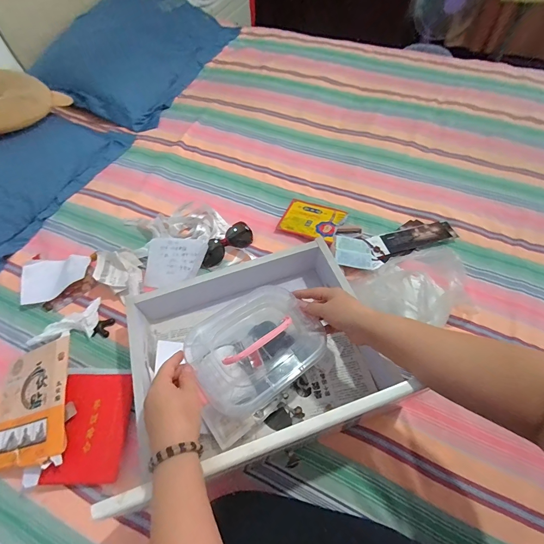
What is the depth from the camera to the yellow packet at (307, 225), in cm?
73.0
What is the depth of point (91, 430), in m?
0.492
